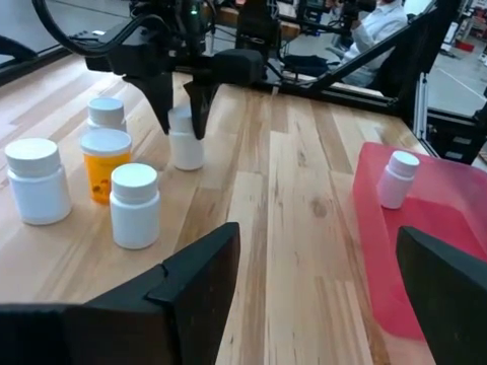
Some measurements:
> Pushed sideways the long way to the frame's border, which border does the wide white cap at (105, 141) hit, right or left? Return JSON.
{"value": "right"}
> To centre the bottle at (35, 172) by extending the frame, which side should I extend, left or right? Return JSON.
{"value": "left"}
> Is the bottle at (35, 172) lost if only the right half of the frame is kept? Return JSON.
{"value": "yes"}
